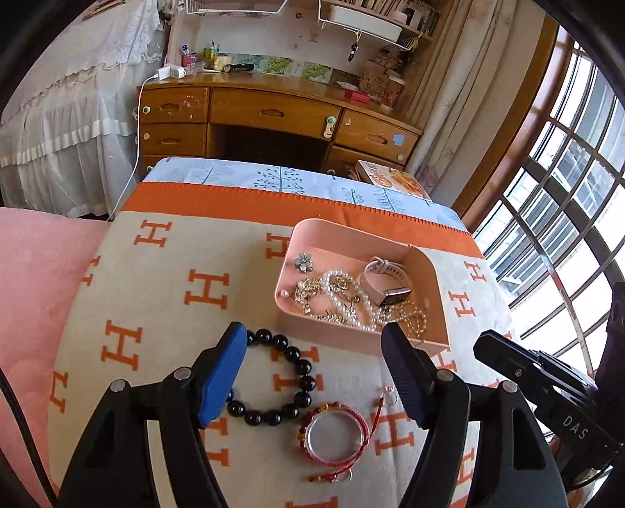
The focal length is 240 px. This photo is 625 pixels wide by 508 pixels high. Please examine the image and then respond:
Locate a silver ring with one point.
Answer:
(336, 438)

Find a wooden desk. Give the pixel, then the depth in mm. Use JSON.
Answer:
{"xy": [274, 113], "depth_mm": 758}

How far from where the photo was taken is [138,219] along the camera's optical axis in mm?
264

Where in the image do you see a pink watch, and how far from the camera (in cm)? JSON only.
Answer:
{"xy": [385, 279], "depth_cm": 30.0}

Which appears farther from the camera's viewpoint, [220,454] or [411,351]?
[220,454]

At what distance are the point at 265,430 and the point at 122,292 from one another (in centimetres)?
20.1

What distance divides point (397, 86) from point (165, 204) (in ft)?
3.479

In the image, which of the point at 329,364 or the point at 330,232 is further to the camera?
the point at 330,232

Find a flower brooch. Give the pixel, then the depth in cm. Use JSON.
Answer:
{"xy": [305, 261], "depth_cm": 27.0}

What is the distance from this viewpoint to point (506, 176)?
61.5cm

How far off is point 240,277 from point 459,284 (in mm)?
332

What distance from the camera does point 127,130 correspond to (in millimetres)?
709

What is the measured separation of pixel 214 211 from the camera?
0.307 metres

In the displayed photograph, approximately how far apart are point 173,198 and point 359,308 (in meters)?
0.299

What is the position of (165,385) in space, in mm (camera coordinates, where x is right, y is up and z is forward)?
(-51, -43, 66)

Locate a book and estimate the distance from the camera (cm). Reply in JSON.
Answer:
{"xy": [395, 178], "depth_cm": 76.2}

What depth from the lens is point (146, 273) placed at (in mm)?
223

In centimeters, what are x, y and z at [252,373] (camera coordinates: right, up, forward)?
(-5.2, -9.6, 19.4)

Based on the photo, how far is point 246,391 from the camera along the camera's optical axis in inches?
7.16

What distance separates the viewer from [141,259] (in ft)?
0.759

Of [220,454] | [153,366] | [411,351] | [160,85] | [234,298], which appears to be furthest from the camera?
[160,85]

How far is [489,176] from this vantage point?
636 millimetres

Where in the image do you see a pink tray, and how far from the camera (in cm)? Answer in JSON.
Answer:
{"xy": [423, 277], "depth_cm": 27.8}
